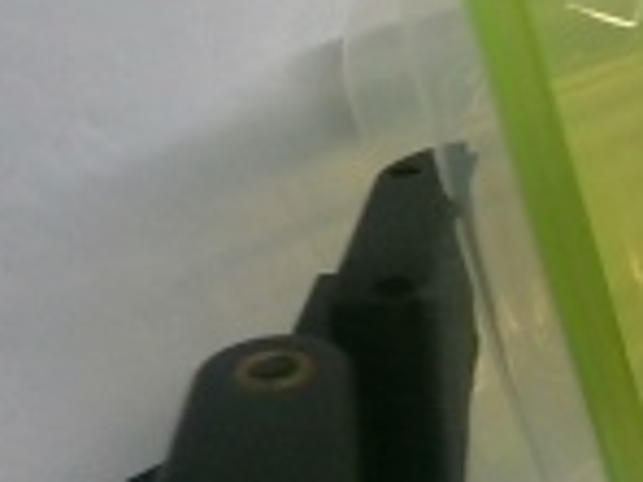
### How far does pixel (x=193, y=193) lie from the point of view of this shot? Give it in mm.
133

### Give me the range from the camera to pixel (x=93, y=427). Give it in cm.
12.3

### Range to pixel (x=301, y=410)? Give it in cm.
7.0

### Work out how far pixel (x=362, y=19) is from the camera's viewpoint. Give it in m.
0.149

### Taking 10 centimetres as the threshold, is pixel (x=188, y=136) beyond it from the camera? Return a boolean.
True

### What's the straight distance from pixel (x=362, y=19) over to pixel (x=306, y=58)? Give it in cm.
1.2

